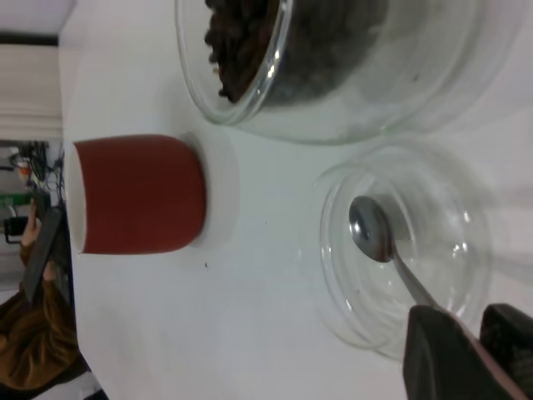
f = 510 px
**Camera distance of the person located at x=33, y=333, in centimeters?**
Looks like 197.9 cm.

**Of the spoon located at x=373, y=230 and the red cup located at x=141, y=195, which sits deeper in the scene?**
The red cup is the farther one.

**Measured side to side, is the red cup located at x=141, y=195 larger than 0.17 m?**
no

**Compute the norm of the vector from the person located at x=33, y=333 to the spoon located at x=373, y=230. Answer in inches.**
Roughly 81.0 in in a straight line.

